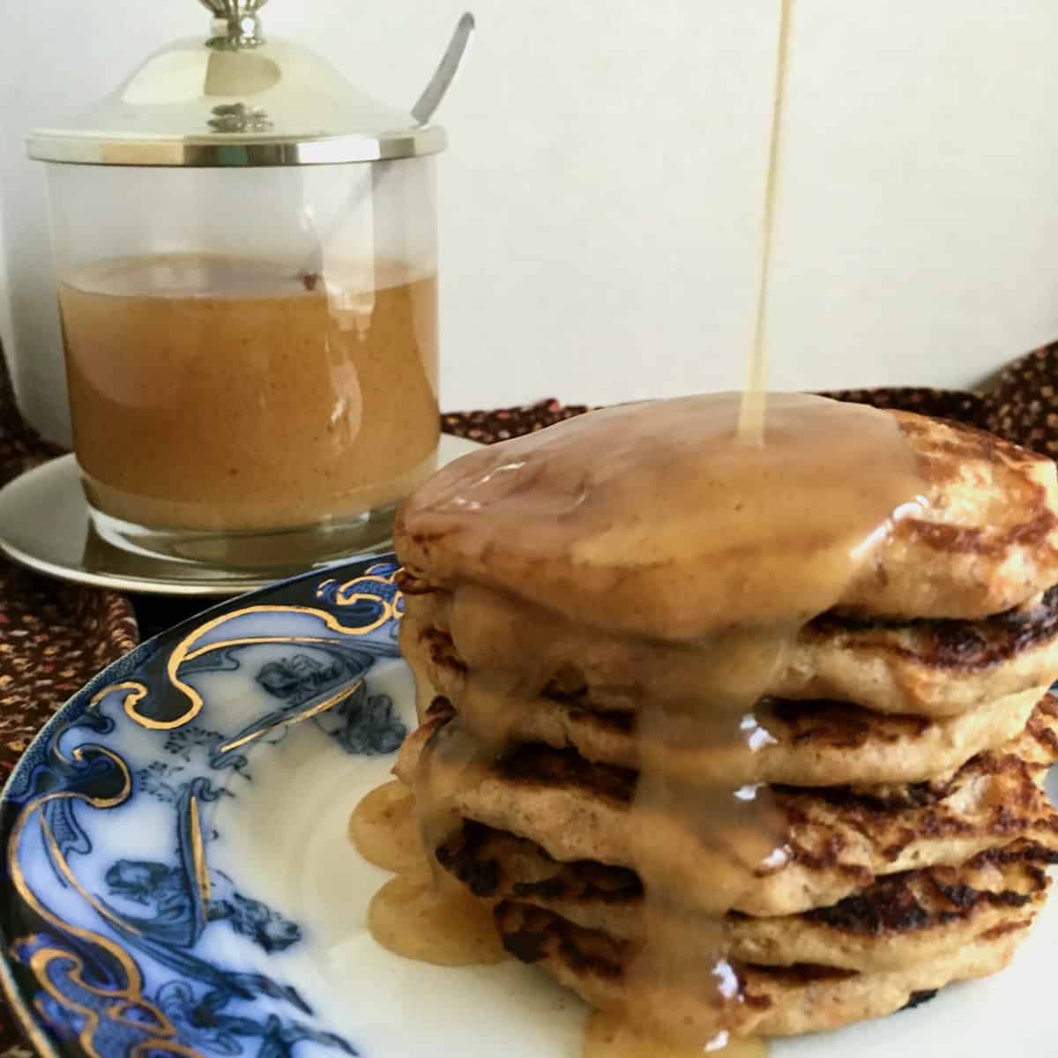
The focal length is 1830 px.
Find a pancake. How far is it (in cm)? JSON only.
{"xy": [768, 748], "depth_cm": 27.1}
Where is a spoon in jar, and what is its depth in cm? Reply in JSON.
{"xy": [420, 118], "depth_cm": 41.9}
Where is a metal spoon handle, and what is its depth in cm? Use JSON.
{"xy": [445, 70], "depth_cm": 41.9}
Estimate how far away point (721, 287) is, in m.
0.551
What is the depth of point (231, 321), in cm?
38.2
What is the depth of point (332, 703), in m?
0.354
